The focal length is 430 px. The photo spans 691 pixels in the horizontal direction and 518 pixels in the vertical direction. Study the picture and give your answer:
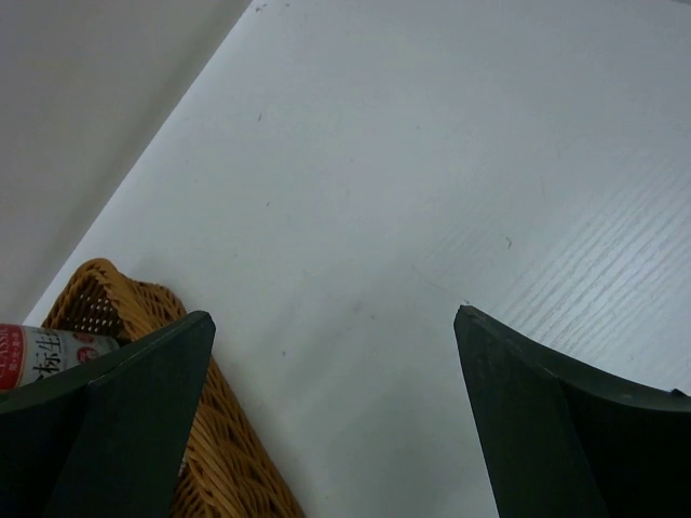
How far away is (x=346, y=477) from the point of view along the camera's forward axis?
0.23 m

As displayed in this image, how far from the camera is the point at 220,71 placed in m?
0.43

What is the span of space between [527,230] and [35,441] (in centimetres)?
20.9

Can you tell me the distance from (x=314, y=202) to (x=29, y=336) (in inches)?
8.18

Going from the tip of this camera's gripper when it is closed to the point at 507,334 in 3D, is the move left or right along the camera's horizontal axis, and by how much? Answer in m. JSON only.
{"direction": "right", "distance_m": 0.047}

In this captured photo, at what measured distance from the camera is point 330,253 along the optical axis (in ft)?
0.92

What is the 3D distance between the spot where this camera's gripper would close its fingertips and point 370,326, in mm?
101

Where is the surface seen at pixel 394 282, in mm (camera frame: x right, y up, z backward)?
(27, -11, -247)

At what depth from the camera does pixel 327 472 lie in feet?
0.77

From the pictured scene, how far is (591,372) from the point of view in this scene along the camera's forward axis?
3.37 inches

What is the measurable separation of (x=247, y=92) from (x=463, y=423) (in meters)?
0.33

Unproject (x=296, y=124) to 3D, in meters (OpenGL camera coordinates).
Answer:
(-0.041, 0.110, -0.337)

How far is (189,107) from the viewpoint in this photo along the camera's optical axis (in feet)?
1.45

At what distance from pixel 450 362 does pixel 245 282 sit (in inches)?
6.57

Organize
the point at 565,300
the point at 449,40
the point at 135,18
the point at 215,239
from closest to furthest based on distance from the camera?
the point at 565,300
the point at 449,40
the point at 215,239
the point at 135,18

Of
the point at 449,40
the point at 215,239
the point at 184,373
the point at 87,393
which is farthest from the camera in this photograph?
the point at 215,239

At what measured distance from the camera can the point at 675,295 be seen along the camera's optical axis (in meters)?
0.17

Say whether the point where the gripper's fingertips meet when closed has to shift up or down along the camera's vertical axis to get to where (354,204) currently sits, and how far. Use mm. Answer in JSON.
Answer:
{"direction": "up", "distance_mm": 58}

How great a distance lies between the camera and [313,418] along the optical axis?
250mm

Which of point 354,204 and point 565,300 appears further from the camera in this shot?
point 354,204

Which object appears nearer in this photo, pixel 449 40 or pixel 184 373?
pixel 184 373

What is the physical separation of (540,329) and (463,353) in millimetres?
78

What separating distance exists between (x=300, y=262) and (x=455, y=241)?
0.11 metres

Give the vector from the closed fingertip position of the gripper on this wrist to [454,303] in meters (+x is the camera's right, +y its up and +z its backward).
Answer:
(0.061, -0.002, -0.075)

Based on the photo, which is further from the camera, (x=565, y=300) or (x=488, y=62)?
(x=488, y=62)

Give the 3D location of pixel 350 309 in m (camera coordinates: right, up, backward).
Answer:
(0.002, -0.028, -0.258)

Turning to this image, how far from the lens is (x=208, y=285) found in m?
0.34
